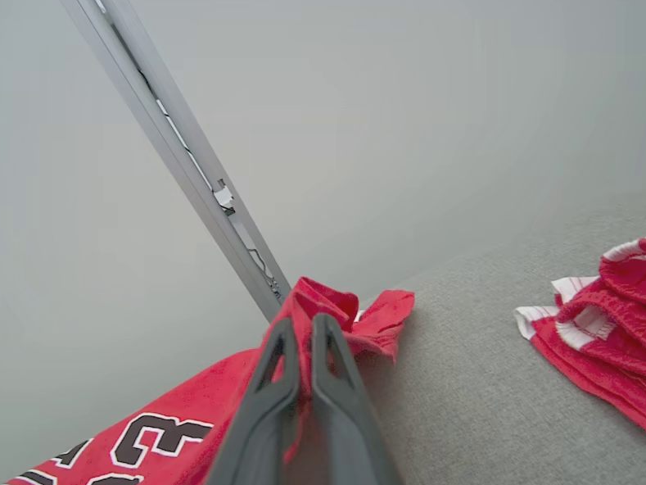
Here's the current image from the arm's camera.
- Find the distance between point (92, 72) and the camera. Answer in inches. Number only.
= 20.3
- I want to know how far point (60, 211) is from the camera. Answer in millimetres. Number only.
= 572
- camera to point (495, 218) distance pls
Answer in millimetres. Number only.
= 676
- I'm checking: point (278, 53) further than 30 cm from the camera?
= Yes.
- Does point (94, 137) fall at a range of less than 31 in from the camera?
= Yes.
